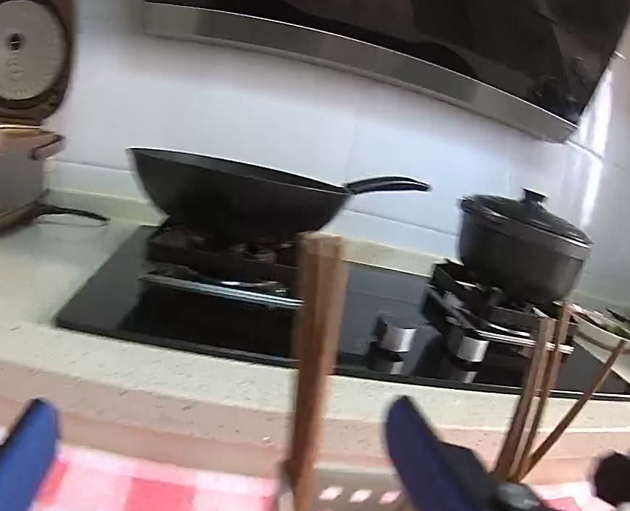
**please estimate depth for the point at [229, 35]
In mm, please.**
732 mm

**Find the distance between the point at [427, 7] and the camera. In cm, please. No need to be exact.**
70 cm

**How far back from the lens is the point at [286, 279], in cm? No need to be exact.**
57 cm

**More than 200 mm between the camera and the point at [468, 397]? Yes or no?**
Yes

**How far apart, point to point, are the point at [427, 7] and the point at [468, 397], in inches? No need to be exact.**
25 in

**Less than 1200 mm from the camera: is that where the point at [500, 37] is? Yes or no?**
Yes

